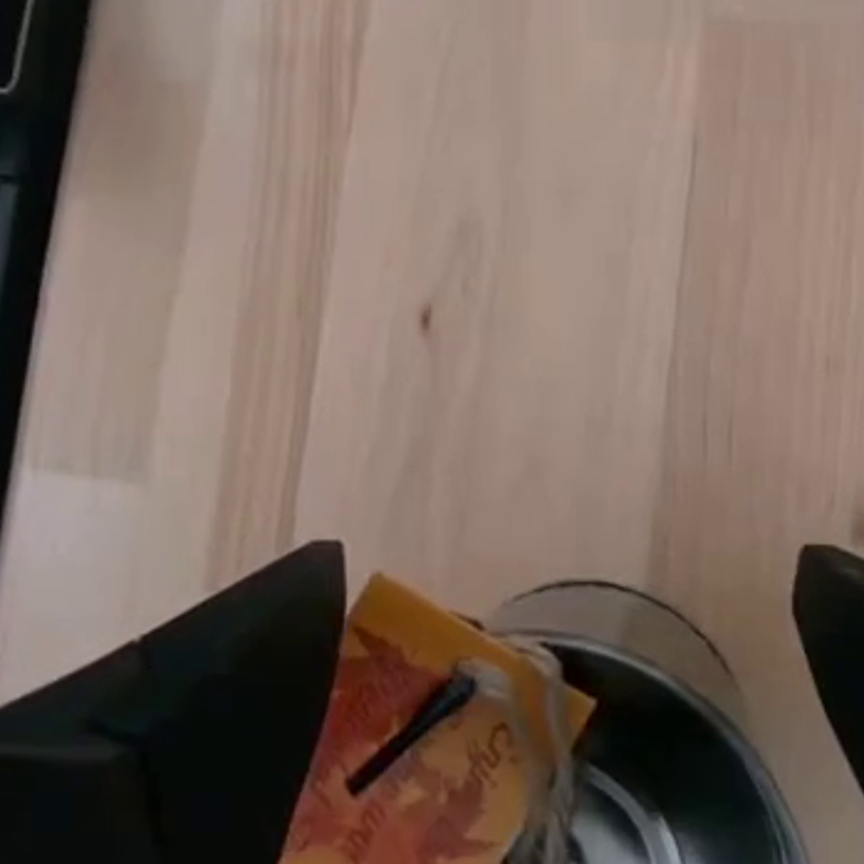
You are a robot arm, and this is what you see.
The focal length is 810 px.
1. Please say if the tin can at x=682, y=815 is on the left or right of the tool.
right
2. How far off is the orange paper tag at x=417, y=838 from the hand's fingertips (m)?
0.038 m
